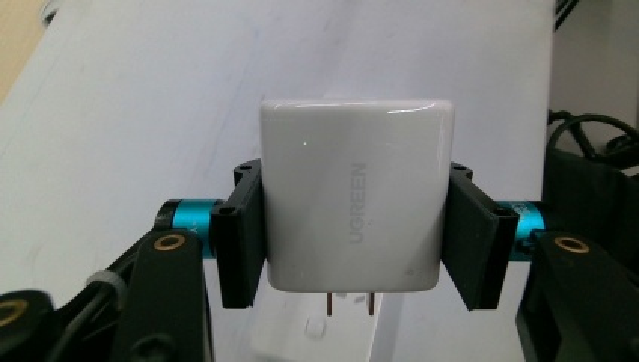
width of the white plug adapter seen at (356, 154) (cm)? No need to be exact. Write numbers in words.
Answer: Five centimetres.
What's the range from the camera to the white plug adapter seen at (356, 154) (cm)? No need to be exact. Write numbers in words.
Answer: Eight centimetres.
